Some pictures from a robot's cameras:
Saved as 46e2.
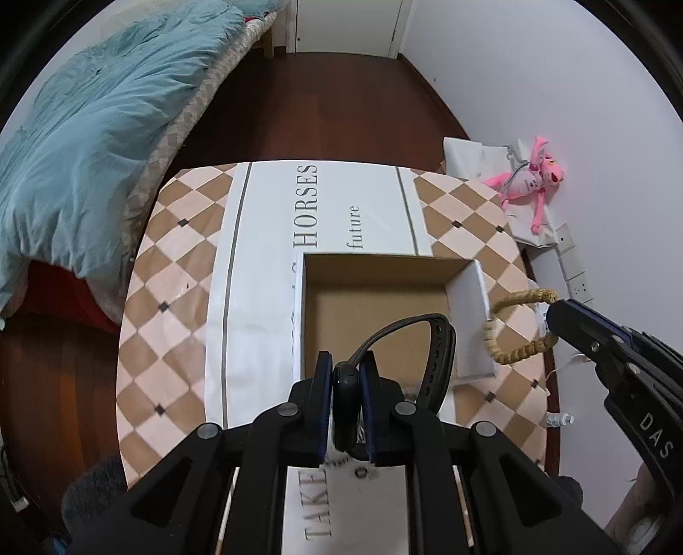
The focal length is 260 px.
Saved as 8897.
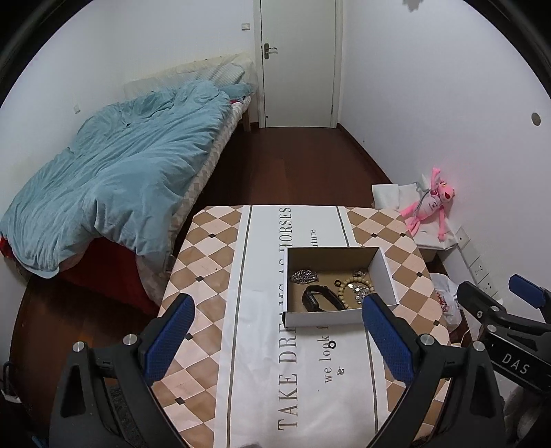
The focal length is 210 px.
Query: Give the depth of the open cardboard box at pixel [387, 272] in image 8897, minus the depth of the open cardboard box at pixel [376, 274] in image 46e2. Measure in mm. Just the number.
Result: 49
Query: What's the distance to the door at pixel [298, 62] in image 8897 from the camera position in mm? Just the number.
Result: 1688
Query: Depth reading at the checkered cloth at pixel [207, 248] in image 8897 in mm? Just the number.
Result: 451
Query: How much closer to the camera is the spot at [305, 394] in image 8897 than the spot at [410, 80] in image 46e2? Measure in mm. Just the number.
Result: 1146
